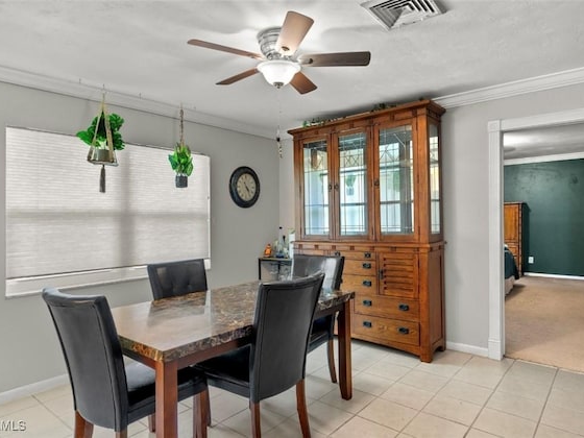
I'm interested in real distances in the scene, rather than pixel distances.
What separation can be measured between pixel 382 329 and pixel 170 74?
288cm

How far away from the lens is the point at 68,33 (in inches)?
89.7

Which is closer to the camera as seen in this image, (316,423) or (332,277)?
(316,423)

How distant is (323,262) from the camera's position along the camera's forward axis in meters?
3.23

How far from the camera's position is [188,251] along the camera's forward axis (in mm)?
4012

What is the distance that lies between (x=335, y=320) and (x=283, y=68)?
6.92 ft

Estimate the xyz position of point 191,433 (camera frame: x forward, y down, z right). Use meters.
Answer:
(2.35, 1.30, -0.61)

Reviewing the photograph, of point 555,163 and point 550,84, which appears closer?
point 550,84

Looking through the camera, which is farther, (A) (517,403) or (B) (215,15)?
(A) (517,403)

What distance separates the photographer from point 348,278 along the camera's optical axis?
391 centimetres

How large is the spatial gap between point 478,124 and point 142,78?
2.92m

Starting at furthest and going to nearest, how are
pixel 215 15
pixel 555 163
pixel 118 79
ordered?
1. pixel 555 163
2. pixel 118 79
3. pixel 215 15

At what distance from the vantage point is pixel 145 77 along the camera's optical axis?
302cm

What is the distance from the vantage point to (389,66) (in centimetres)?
285

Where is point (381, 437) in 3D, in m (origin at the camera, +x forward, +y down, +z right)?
(2.29, 1.28, 0.52)

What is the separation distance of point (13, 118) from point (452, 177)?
369 centimetres

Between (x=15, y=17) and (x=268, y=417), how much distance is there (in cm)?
276

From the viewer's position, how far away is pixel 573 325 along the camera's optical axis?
14.6 feet

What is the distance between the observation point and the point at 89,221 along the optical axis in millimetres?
3241

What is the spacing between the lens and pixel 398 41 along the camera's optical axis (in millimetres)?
2435

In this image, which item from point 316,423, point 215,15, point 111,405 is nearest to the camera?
point 111,405

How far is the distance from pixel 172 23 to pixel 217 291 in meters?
1.75

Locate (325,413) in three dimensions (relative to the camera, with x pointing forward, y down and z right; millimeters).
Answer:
(2584, 1288, 224)
